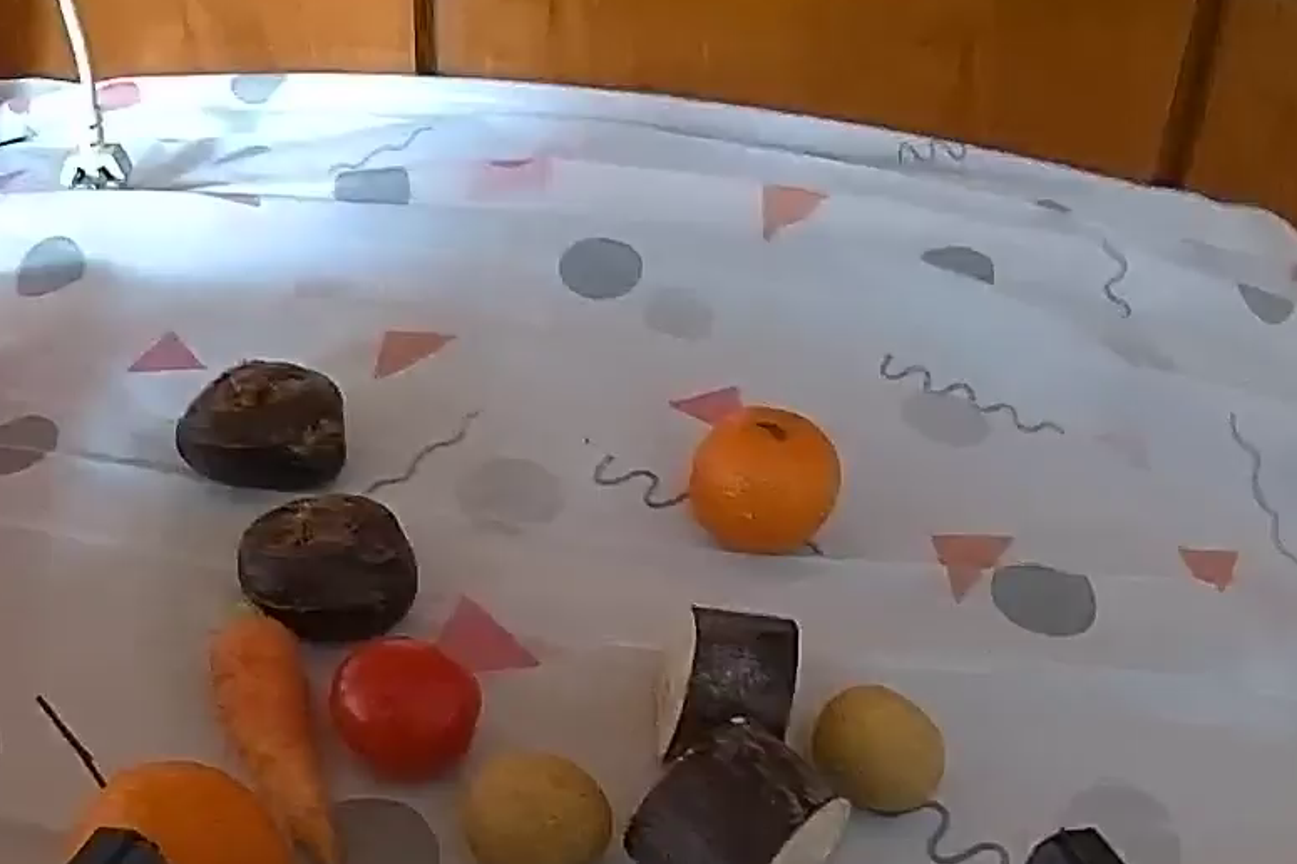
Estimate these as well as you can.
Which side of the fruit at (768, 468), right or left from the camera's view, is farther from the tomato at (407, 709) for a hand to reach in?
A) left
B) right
B
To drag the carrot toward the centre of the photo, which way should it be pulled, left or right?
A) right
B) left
A
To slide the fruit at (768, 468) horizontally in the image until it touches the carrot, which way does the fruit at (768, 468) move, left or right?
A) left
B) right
A
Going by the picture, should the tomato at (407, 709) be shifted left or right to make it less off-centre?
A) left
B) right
B
